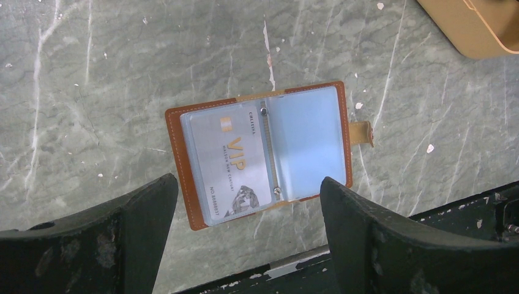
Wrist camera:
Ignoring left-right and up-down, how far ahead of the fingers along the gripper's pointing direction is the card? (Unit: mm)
About 55 millimetres.
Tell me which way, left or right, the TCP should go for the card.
Left.
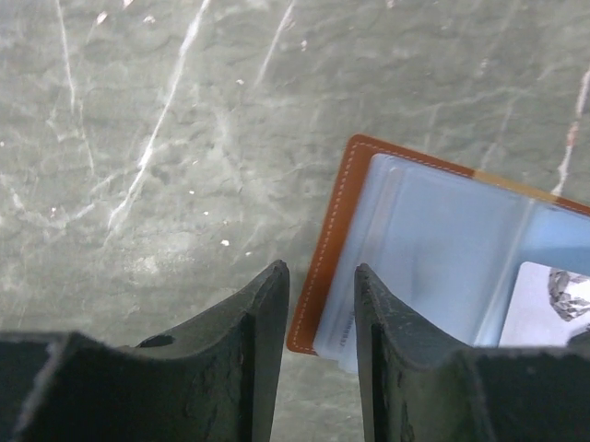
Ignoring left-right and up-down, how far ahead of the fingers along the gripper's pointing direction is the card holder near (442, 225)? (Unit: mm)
About 33 millimetres.
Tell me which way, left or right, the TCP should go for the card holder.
Right.
